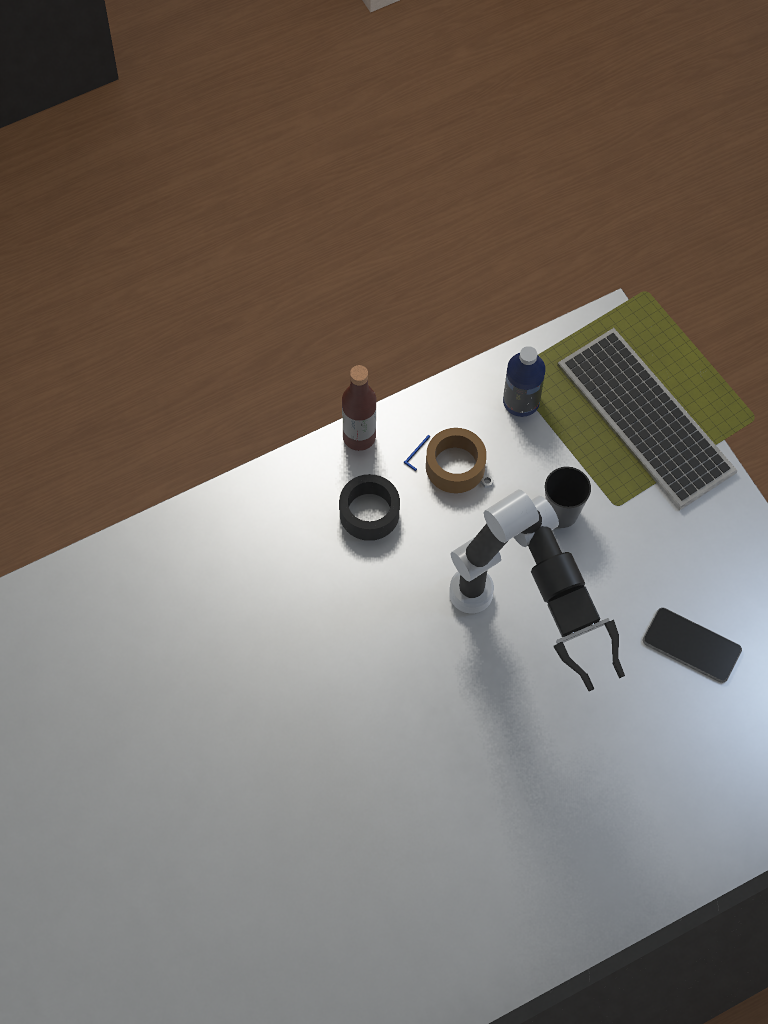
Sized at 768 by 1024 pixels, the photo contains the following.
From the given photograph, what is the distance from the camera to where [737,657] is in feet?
10.913

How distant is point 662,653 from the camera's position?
3.334 m

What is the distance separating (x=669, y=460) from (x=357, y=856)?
90.5 centimetres

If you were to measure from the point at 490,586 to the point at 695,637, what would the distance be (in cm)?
36.1

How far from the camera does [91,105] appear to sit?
487.0 centimetres

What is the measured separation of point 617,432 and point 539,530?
20.68 inches

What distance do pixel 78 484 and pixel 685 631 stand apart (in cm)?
164.1

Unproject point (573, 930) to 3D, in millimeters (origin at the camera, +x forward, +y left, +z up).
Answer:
(3132, -304, -672)

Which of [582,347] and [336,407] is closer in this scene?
[582,347]

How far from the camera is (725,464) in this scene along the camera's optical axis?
3472mm

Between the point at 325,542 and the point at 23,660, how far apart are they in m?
0.557

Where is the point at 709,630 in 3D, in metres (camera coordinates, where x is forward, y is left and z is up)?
(3.347, -0.558, -0.203)

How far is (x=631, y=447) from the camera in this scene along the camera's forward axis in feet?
11.442

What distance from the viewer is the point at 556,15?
5.006 metres

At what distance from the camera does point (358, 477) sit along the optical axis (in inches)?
134.64

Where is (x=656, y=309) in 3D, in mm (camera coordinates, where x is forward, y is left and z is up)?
(3627, -506, 376)

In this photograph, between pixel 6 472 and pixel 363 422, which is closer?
pixel 363 422

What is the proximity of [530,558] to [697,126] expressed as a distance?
1.863m

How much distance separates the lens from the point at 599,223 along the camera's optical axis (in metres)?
4.737

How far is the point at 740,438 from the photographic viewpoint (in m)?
4.490
